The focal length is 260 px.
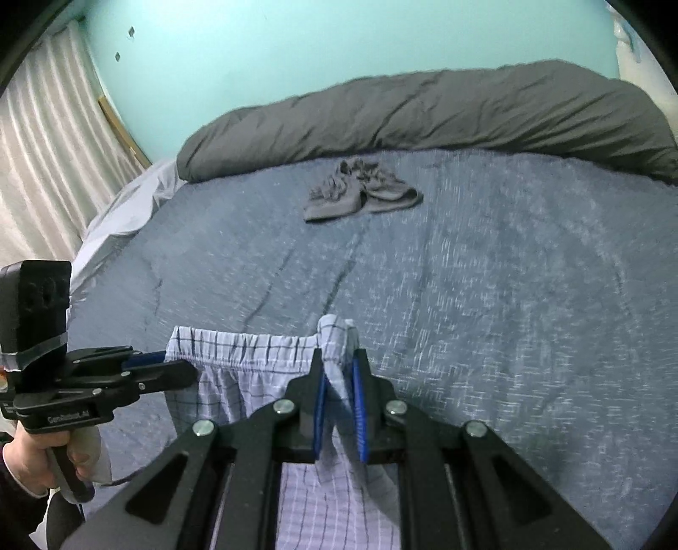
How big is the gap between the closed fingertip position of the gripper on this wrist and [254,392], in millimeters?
55

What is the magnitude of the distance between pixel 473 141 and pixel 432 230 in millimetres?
305

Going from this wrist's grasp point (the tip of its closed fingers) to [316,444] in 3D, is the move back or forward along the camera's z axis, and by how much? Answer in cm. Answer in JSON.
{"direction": "back", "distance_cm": 6.3}

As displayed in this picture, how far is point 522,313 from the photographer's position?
23.6cm

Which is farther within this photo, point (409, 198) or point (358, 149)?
point (358, 149)

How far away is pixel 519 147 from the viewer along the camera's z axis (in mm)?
405

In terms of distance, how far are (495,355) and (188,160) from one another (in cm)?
122.2

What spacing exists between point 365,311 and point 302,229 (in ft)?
0.757

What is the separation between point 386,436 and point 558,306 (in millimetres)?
283

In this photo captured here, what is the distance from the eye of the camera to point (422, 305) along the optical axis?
0.289m

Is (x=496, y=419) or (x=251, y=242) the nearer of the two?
(x=496, y=419)

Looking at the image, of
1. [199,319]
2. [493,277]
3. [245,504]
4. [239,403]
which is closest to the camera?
[245,504]

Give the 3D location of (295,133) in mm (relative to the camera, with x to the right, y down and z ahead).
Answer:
(-120, -441, 633)

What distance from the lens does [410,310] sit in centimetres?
28.9

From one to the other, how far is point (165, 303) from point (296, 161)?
0.519 m

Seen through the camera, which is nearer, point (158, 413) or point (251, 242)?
point (158, 413)

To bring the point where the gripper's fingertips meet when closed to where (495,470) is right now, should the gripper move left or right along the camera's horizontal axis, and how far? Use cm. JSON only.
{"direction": "right", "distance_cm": 4.3}

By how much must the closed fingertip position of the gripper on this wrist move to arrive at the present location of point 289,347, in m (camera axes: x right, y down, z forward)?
(-0.028, -0.005, 0.010)

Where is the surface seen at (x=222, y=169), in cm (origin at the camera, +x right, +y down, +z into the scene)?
(-43.0, -44.6, 82.3)

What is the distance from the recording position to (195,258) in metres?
0.530

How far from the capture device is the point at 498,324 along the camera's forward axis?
0.240 m

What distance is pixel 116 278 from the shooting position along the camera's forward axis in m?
0.681

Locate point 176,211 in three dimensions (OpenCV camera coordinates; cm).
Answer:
(-63.9, -30.9, 85.0)

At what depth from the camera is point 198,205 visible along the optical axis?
2.557 feet

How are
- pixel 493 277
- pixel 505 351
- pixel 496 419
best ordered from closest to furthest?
pixel 496 419 < pixel 505 351 < pixel 493 277

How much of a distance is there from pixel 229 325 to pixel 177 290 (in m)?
0.220

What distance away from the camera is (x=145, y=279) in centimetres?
57.5
